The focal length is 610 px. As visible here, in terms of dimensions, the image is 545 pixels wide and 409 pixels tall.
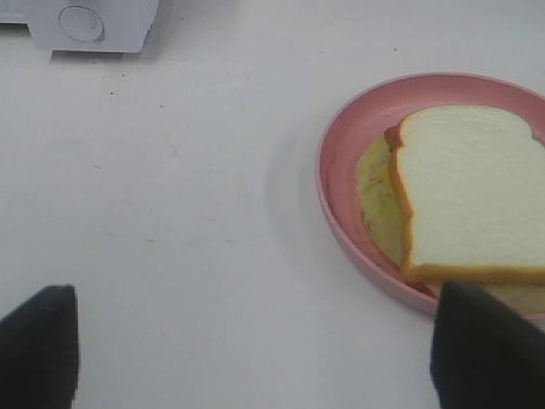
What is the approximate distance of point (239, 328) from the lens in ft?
1.23

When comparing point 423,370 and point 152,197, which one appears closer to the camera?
point 423,370

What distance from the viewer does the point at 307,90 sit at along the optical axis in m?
0.51

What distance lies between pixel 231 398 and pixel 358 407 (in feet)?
0.23

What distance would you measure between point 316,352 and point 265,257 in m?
0.07

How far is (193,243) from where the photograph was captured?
41.1cm

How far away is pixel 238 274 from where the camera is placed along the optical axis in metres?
0.40

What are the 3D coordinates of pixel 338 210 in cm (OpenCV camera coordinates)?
(4.5, 0.4, 41.7)

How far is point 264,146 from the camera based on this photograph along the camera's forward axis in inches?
18.35

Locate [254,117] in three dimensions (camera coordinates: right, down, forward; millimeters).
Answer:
(-15, -71, 486)

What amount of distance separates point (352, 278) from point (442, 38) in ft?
0.89

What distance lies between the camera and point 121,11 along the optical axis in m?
0.48

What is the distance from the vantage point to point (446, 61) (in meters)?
0.53

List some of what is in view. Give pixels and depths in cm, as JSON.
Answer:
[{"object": "round pink plate", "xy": [347, 212], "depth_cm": 41.9}, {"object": "sandwich", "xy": [481, 199], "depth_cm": 37.7}]

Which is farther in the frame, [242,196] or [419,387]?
[242,196]

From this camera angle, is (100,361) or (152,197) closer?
(100,361)

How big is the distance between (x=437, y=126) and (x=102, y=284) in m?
0.25

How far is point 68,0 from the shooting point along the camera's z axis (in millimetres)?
470
